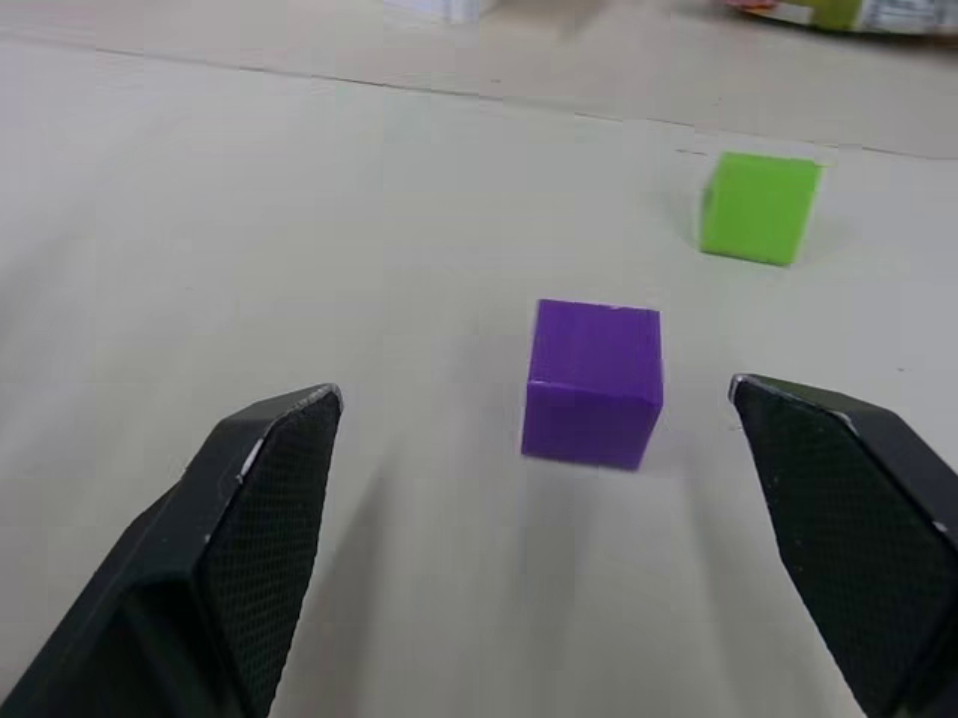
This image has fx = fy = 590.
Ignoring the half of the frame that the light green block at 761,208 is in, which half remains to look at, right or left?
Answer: left
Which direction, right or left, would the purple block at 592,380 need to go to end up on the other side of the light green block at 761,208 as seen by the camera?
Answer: right
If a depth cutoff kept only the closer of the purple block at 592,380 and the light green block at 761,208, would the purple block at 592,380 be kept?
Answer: yes
